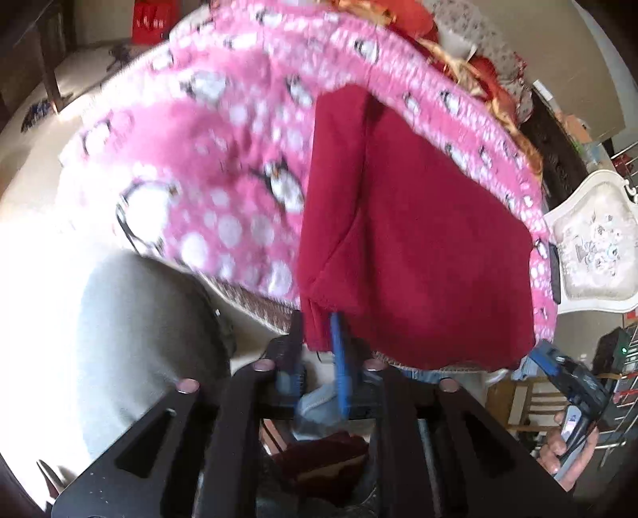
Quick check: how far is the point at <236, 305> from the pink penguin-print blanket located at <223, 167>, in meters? 0.101 meters
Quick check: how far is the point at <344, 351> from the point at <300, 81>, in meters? 0.294 meters
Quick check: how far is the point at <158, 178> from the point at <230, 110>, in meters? 0.099 meters
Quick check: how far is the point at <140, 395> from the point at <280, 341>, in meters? 0.099 meters
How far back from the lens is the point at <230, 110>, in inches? 7.2 inches
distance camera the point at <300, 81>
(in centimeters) 23.9 centimeters
